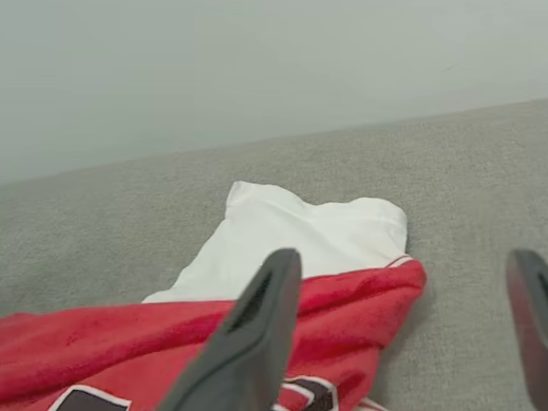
Is the separation between the red fabric at column 37, row 357 and the camera under 10 cm?
Answer: No.
